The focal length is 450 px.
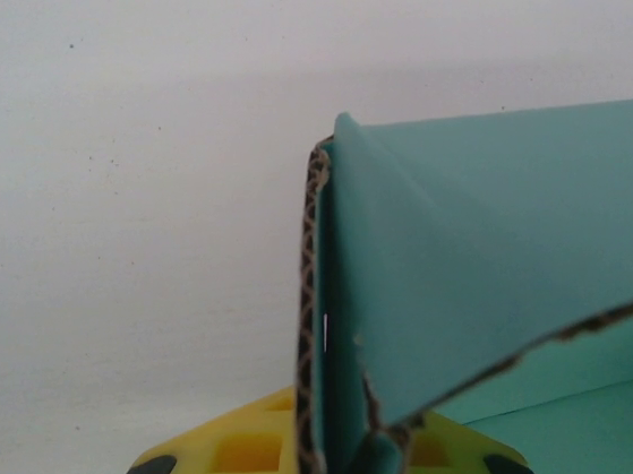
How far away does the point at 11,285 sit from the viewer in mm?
182

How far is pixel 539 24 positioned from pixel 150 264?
26.5cm

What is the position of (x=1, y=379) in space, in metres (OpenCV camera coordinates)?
(-0.124, 0.056, 0.170)

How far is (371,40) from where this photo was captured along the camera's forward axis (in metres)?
0.25

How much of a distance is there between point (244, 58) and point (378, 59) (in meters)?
0.07

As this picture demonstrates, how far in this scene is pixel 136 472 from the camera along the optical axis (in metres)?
0.06

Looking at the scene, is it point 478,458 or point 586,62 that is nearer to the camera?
point 478,458

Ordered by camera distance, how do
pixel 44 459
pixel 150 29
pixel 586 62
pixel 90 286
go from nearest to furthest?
1. pixel 44 459
2. pixel 90 286
3. pixel 150 29
4. pixel 586 62

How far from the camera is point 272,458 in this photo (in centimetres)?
7.2

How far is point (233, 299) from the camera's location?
19.2 cm

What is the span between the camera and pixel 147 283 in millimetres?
190

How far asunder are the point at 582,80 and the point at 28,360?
0.32 m

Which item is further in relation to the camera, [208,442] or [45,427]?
[45,427]

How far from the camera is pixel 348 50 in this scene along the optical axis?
0.807ft

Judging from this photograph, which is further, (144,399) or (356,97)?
(356,97)

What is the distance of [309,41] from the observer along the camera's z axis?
0.24 metres

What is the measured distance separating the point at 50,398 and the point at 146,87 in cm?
14.9

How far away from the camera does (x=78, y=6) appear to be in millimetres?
234

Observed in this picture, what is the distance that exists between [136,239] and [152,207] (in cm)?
1.6

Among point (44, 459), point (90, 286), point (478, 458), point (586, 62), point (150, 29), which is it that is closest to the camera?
point (478, 458)

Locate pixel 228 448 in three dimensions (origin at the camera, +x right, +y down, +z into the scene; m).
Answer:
(-0.014, 0.034, 0.070)

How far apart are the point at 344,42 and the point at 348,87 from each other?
0.03 m

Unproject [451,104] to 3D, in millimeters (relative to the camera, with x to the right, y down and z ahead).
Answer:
(73, -72, 243)
